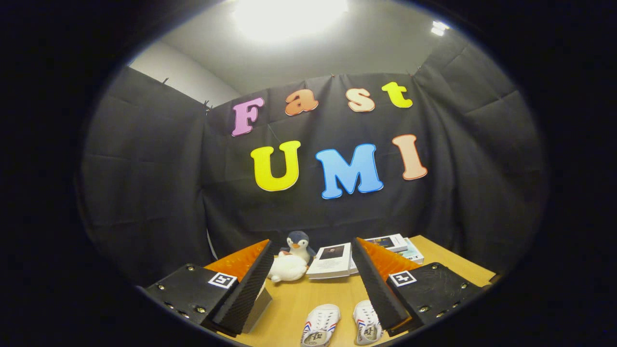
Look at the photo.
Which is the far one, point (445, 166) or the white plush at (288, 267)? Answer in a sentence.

Of the two, point (445, 166) and the white plush at (288, 267), the farther is point (445, 166).

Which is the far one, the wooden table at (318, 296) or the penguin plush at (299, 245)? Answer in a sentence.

Of the two, the wooden table at (318, 296) and the penguin plush at (299, 245), the farther is the penguin plush.

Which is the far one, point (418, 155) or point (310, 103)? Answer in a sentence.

Of the two, point (418, 155) and point (310, 103), the farther is point (310, 103).

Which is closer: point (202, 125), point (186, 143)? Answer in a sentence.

Comparing point (202, 125) with point (186, 143), the nearer to the camera is point (186, 143).

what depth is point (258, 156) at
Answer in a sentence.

From where the picture was taken, point (258, 156) is about 37.9 in away.

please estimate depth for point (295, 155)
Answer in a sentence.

Seen from the camera, point (295, 155) lies at a depth of 36.5 in.

